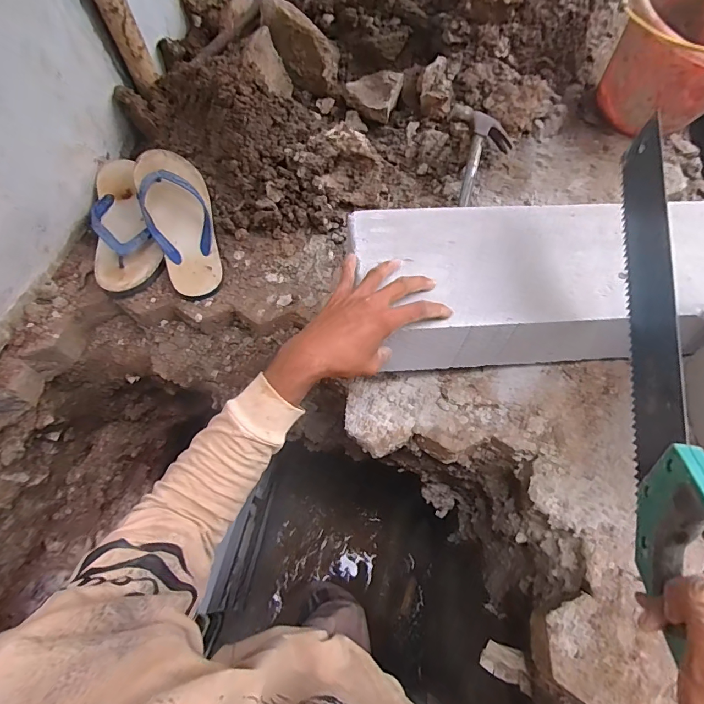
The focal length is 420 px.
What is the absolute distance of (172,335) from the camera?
2.304 ft

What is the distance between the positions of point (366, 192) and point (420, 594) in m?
1.364

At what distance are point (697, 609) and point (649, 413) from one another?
0.556 ft

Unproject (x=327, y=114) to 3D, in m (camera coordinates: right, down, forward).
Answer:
(-0.052, -0.502, 0.881)

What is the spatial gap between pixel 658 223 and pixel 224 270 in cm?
58.3

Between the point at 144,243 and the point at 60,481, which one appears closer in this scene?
the point at 144,243

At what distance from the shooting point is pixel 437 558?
4.978 ft

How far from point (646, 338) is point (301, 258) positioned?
0.498 m

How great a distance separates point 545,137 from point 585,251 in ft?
1.282

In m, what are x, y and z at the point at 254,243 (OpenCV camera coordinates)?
(-0.168, -0.186, 0.717)

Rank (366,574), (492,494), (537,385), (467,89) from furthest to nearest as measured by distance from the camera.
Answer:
1. (366,574)
2. (467,89)
3. (492,494)
4. (537,385)

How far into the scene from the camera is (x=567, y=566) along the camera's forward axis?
50.1 centimetres

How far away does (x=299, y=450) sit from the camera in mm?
1614

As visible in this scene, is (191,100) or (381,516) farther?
(381,516)

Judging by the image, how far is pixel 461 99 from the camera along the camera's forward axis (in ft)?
2.655

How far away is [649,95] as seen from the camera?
2.478ft

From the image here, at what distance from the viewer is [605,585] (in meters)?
0.465

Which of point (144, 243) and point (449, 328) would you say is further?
point (144, 243)

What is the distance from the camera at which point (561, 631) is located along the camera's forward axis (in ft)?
1.477

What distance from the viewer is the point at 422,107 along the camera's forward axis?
0.817m

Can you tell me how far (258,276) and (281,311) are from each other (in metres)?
0.085

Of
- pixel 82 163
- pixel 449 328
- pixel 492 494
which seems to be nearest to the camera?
pixel 449 328

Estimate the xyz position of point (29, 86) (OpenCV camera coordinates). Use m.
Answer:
(-0.459, -0.378, 0.593)
